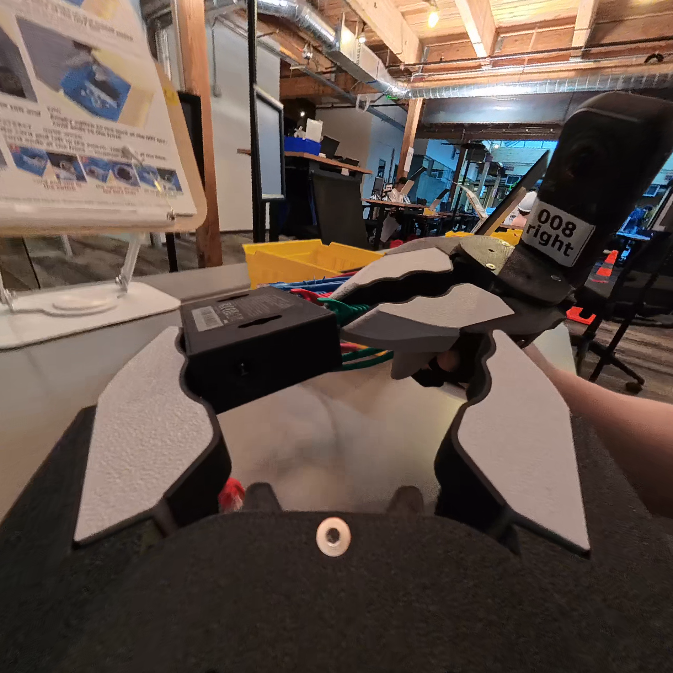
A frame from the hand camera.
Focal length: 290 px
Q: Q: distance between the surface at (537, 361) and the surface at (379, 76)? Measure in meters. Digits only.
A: 6.28
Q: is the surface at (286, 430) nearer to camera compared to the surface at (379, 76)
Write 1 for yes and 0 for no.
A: 1
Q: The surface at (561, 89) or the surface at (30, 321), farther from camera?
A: surface at (561, 89)
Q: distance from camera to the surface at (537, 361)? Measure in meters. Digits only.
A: 0.23
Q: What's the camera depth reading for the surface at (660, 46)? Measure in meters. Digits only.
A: 3.66
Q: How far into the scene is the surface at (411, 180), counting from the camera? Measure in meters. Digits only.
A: 4.45
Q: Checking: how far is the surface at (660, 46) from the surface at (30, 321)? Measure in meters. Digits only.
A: 6.72
